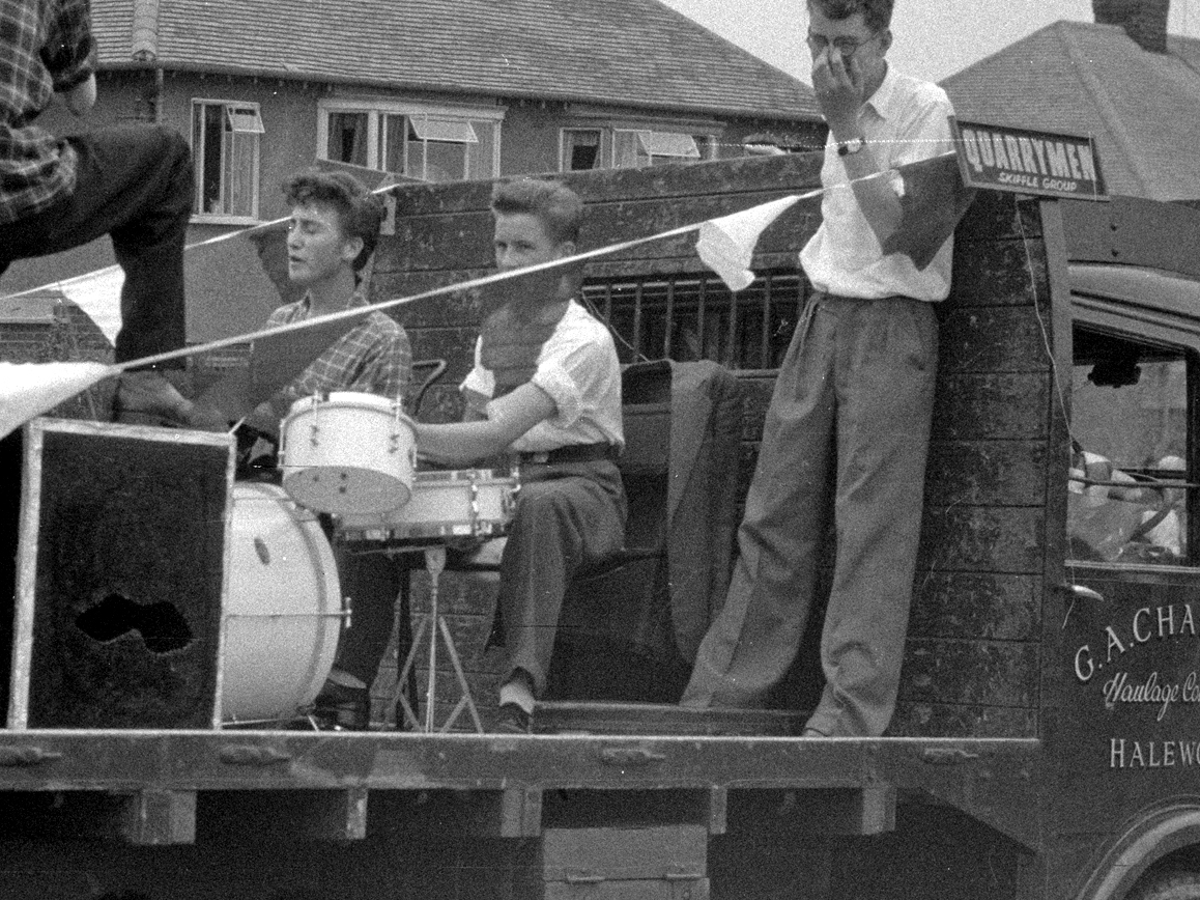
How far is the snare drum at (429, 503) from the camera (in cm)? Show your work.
Edge pixels: (339, 522), (512, 514)
Real size ~ 37.9 cm
Size in the image = sqrt((512 - 339)**2 + (522 - 514)**2) = 173 px
Focal length ~ 3020 px
Depth = focal length * real size / size in the image = 3020 * 37.9 / 173 = 661.6 cm
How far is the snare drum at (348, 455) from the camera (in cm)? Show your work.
Edge pixels: (281, 455), (416, 455)
Real size ~ 28.0 cm
Size in the image = 416 - 281 = 135 px
Depth = focal length * real size / size in the image = 3020 * 28.0 / 135 = 626.4 cm
